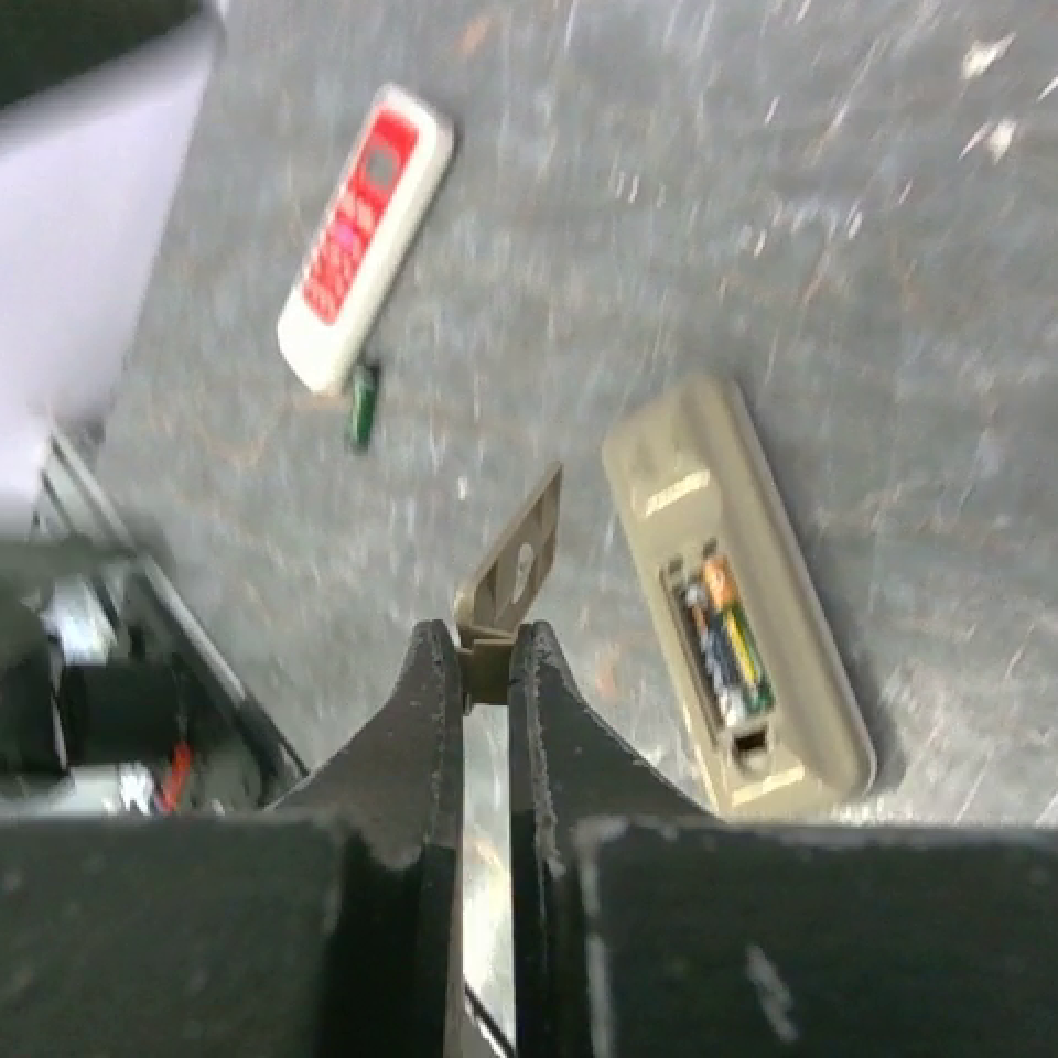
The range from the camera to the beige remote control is twenty-seven centimetres.
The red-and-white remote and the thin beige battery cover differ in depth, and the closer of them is the thin beige battery cover.
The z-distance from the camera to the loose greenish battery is forty-four centimetres.
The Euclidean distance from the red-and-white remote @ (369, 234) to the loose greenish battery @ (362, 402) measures seven centimetres.
